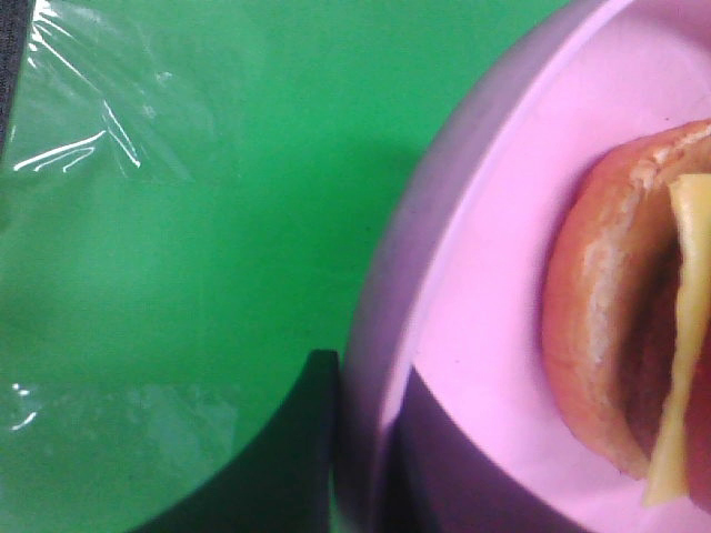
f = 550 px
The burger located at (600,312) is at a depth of 0.14 meters.
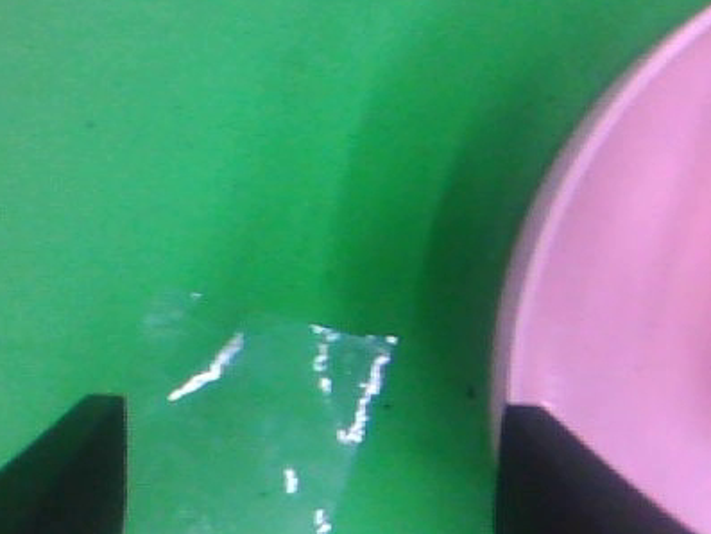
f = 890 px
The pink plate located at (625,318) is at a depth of 0.22 meters.
